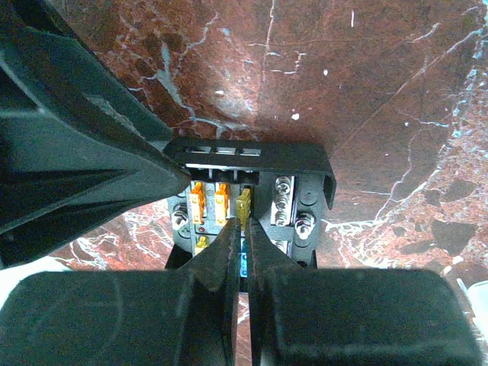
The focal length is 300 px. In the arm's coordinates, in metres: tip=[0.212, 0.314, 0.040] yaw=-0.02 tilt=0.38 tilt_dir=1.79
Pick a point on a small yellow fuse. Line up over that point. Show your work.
Small yellow fuse: pixel (245, 198)
Going straight down, the gripper lands at: (241, 189)
Offset right in the picture ≈ 0.005 m
Offset up in the picture ≈ 0.013 m (measured in the arm's xy plane; from this camera angle, the point appears below the landing spot)
Picture right, in the arm's axes = (cos(yaw), sin(yaw)) = (cos(-0.02), sin(-0.02)) = (1.000, -0.020)
Picture up, in the arm's axes = (-sin(yaw), cos(yaw)) = (0.020, 1.000)
Move = offset right × picture right + offset up × picture up = 0.005 × (1.000, -0.020) + 0.013 × (0.020, 1.000) = (0.005, 0.013) m
New position = tip + move = (0.212, 0.314) + (0.005, 0.013) = (0.217, 0.327) m
Length of the move = √(0.005² + 0.013²) = 0.014 m
Lined up before the move (within 0.02 m)? 0.014 < 0.02, so yes
